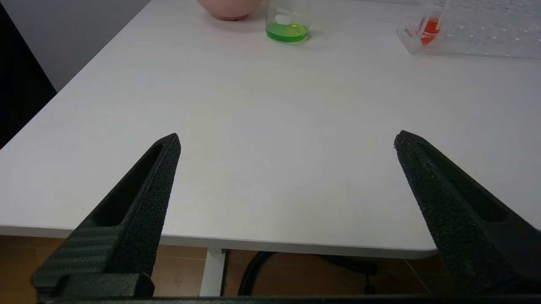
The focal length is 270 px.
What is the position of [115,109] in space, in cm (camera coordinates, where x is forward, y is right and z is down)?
(32.1, -18.0, -4.8)

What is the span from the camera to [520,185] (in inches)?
10.71

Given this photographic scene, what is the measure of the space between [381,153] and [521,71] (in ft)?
1.066

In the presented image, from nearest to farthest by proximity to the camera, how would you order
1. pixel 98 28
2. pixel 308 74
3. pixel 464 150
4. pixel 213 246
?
pixel 213 246, pixel 464 150, pixel 308 74, pixel 98 28

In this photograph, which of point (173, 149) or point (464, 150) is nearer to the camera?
point (173, 149)

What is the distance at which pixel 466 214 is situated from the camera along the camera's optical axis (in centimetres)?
7.7

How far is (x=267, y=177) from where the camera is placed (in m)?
0.263

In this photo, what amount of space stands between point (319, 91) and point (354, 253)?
213mm

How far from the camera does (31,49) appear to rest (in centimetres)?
78.2

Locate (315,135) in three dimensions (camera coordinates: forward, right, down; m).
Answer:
(0.306, 0.054, -0.016)

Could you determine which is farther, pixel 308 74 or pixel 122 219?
pixel 308 74

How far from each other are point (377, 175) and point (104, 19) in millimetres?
767

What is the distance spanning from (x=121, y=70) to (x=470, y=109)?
1.544 feet

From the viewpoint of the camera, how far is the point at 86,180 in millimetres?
251

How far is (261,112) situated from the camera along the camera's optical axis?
32.9 cm

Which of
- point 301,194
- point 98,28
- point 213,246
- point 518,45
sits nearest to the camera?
point 213,246

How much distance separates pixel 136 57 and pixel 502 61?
0.577m

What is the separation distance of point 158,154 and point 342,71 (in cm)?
34.9

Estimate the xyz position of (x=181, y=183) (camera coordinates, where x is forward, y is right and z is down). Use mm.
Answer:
(255, -80, 31)

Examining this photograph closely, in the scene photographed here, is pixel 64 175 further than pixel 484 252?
Yes

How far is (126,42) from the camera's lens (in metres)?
0.429

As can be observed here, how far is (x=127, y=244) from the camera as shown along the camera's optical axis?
0.241 ft

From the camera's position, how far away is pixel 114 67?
1.247 feet
